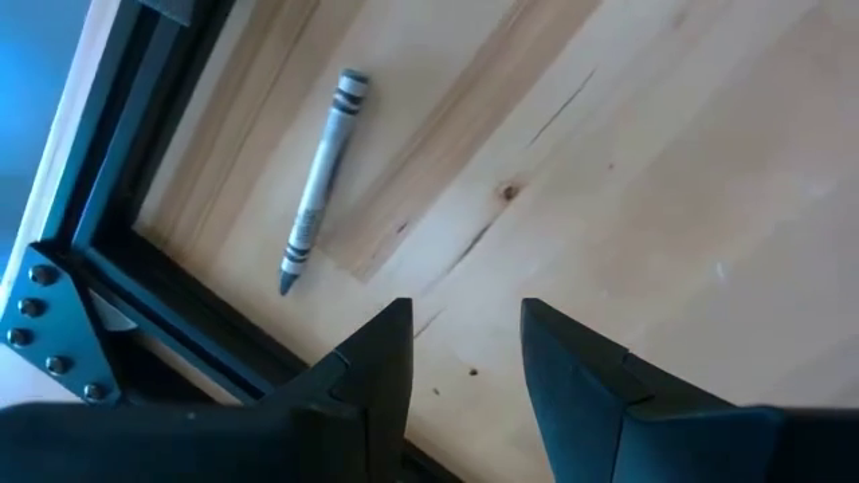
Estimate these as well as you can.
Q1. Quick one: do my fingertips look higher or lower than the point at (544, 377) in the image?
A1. Higher.

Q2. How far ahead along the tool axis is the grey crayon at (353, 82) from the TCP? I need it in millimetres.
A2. 54 mm.

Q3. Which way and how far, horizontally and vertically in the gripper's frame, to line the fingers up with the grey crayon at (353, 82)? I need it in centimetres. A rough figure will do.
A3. Left: 4 cm and up: 6 cm.

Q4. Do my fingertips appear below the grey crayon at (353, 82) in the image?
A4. Yes.

